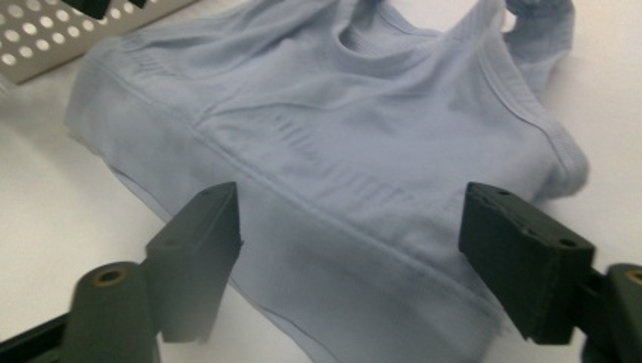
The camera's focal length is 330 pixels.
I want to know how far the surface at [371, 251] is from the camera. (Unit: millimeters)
118 millimeters

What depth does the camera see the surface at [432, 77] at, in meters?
0.206 meters

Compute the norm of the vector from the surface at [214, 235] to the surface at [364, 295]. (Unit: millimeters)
70 millimeters

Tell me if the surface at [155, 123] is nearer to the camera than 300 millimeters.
yes

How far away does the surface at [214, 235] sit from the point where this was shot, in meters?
0.075 meters

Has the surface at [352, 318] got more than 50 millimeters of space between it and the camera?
yes

